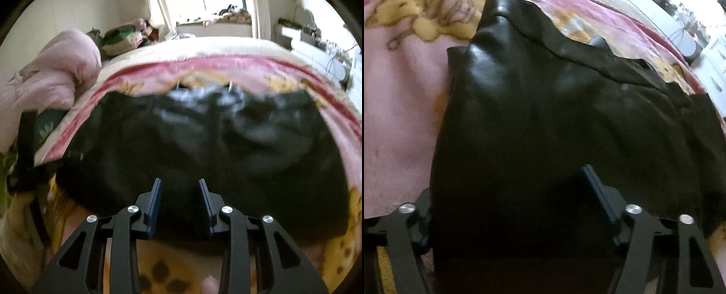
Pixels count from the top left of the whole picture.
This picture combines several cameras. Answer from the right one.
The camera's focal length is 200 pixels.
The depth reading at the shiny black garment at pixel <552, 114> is 12.4 centimeters.
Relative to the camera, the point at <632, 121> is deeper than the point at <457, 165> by 7.3 centimeters.
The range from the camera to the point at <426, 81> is 14.3 centimeters.
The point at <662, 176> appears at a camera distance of 15.1 centimeters.
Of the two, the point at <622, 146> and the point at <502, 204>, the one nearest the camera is the point at <502, 204>.
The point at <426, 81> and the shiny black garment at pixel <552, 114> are 11.3 centimeters apart.
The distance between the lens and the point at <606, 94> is 15.9 centimeters.
